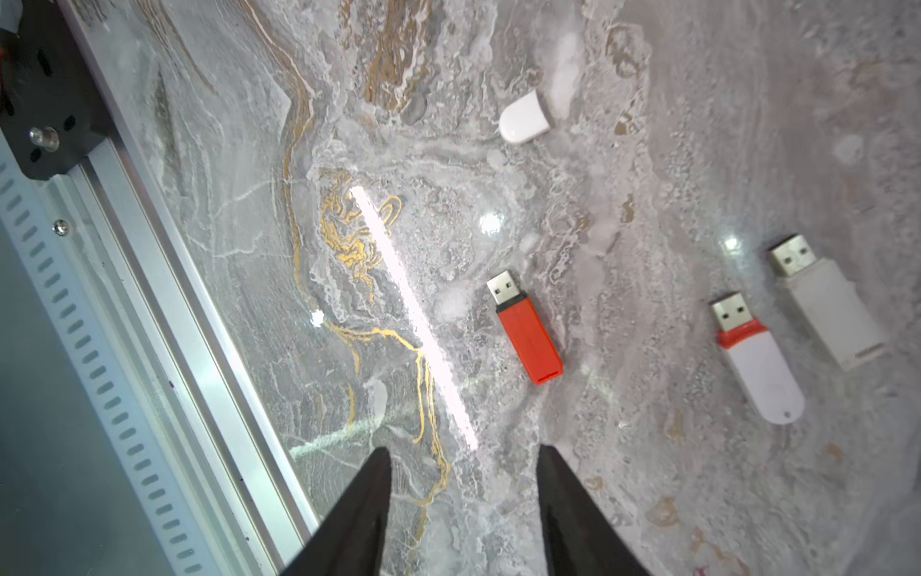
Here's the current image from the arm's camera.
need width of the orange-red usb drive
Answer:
0.6 inches.
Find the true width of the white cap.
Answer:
0.8 inches.
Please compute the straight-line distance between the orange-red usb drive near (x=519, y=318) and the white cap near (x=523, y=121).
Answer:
3.3 inches.
